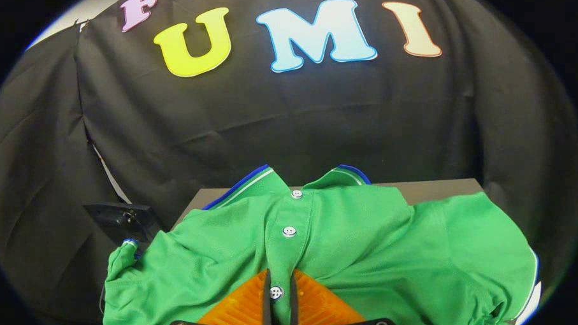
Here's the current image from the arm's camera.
(1) Along the viewing direction, how far away is the surface at (121, 150)? Use inches.
Solution: Around 28.4in.
(2) What's the additional depth of the surface at (373, 81) compared with the surface at (378, 199)? Use inches.
Solution: Around 17.6in.
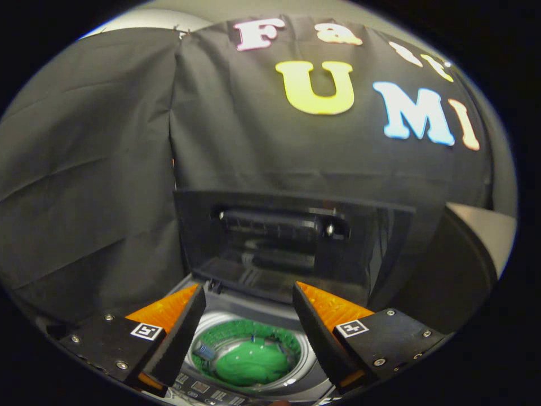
(3) Along the viewing direction, how far away is the surface at (119, 284)? Use inches.
Solution: Around 18.9in.
